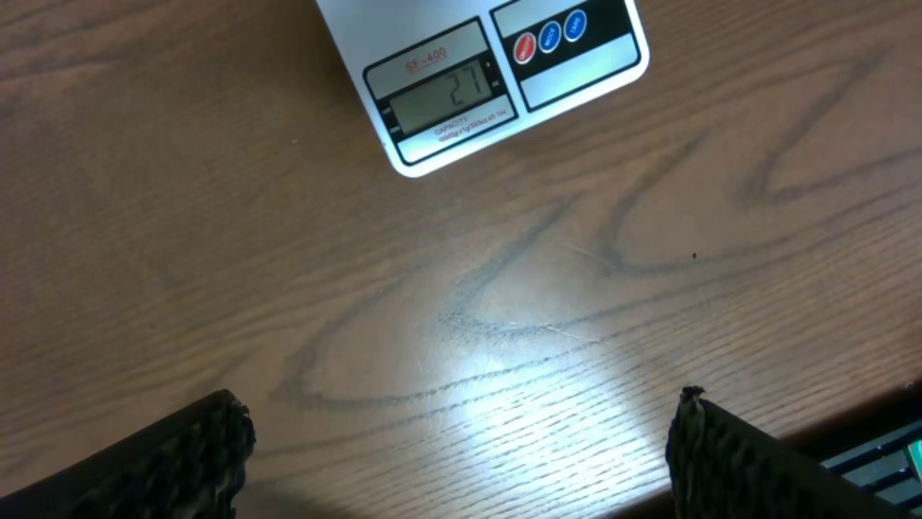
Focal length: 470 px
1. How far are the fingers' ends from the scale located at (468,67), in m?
Around 0.201 meters, I'd say.
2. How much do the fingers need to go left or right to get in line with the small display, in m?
From here, 0.004 meters to the left.
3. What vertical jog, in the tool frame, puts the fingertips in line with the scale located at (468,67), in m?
It's 0.055 meters up in the gripper's frame.
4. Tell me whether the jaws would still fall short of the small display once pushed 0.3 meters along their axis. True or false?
False
